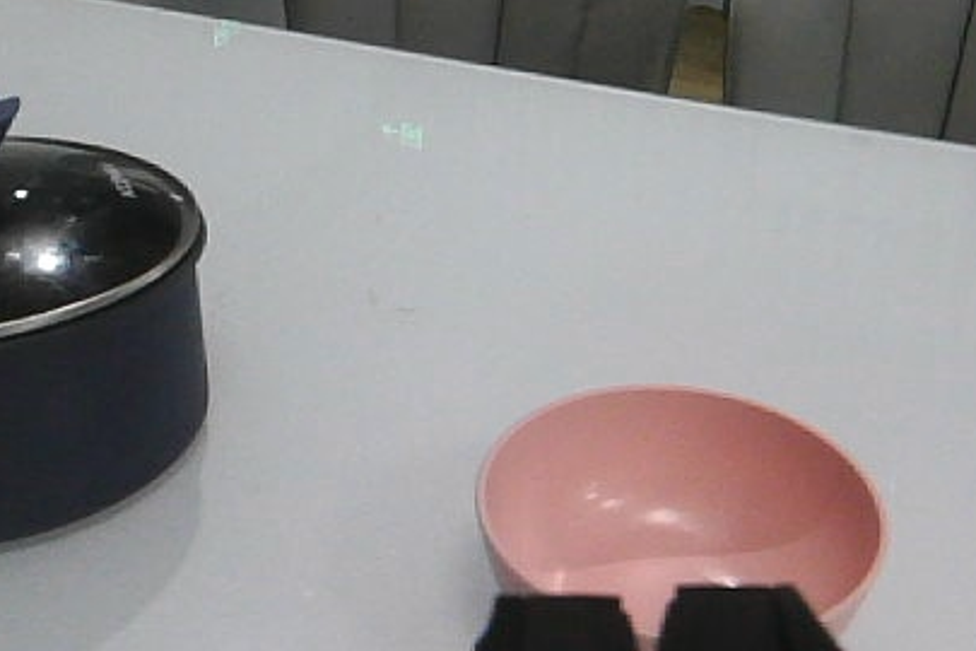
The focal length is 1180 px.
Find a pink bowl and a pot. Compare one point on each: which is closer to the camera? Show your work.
Pink bowl: at (635, 493), depth ≈ 44.4 cm
Pot: at (30, 329), depth ≈ 38.7 cm
Compare the depths: 38.7 < 44.4
Closer: pot
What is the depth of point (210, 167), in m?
0.73
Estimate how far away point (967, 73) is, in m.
1.25
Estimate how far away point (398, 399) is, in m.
0.53
